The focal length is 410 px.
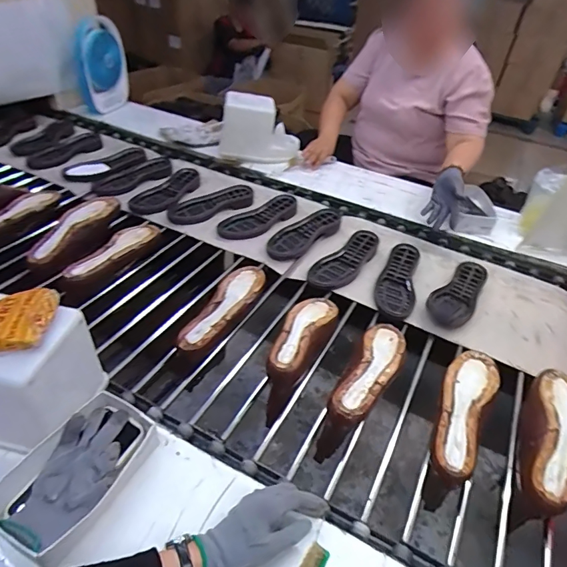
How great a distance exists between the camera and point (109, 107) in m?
1.589

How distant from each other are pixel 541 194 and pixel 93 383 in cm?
116.1

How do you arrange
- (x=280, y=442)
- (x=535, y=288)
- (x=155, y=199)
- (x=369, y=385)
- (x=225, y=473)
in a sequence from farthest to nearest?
(x=155, y=199) > (x=535, y=288) > (x=280, y=442) > (x=369, y=385) > (x=225, y=473)

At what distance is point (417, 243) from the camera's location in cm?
114.3

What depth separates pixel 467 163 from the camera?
124.3 centimetres

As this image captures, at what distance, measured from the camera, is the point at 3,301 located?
52.5 centimetres

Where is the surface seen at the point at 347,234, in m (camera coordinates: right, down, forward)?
(0.171, -0.131, 1.102)

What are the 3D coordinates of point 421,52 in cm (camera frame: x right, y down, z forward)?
(47.8, -79.7, 142.8)

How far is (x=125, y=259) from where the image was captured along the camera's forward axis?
90.0cm

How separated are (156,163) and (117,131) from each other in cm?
34.6

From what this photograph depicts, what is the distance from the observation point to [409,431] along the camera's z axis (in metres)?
0.866

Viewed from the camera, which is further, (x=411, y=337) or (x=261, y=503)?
(x=411, y=337)

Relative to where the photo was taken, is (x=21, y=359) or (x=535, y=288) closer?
(x=21, y=359)

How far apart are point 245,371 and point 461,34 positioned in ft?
4.171

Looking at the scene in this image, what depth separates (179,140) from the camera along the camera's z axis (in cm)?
149.5

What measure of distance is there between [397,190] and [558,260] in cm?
51.2

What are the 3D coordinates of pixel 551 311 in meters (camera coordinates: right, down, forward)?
(0.623, 0.066, 0.963)

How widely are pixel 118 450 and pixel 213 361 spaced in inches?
10.79

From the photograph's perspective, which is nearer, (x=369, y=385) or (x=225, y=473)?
(x=225, y=473)

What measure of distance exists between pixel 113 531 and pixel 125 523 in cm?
1.6

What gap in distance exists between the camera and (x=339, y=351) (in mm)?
1040

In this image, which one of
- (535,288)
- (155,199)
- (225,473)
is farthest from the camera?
(155,199)

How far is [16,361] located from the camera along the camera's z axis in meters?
0.493
